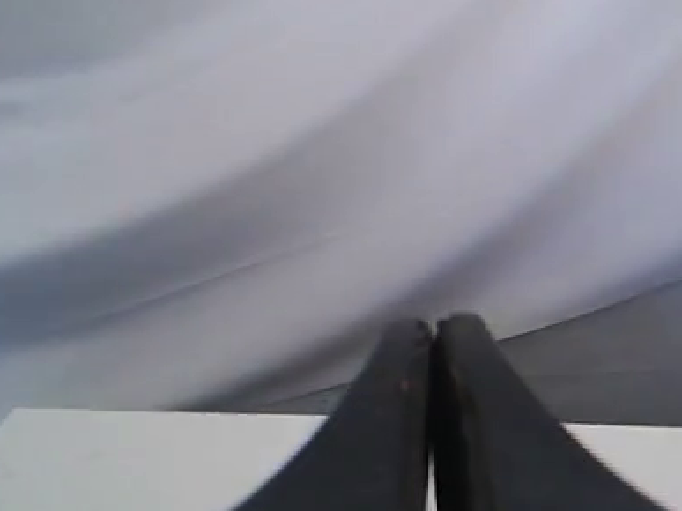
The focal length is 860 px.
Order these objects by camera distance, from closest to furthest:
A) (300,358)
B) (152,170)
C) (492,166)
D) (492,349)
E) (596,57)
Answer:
1. (492,349)
2. (596,57)
3. (492,166)
4. (152,170)
5. (300,358)

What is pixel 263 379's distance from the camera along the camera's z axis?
1.05 metres

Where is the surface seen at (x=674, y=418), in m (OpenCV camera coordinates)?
(0.391, 0.191, 1.010)

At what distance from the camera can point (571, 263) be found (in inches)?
35.63

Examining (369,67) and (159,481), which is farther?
(369,67)

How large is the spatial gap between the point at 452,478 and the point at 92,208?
2.974 ft

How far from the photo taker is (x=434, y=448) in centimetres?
10.6

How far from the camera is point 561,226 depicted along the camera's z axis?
88.2cm

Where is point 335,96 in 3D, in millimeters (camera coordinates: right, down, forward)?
(-6, -158, 855)

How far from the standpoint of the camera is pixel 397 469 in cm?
7.9

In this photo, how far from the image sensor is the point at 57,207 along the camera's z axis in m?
0.97

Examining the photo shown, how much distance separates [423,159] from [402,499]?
808mm

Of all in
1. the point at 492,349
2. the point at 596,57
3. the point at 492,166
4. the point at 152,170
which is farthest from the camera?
the point at 152,170

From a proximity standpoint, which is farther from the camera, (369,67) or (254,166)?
(254,166)

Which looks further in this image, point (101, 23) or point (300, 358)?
point (300, 358)

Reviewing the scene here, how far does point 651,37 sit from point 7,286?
741mm

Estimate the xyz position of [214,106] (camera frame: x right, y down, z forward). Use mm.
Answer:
(-129, -152, 890)

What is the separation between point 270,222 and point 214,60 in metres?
0.18

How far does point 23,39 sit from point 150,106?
0.14m

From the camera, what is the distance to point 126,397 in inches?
43.07

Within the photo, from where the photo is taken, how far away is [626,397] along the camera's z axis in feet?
3.27

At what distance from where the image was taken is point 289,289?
3.217ft

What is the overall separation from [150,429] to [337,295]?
28.1 centimetres
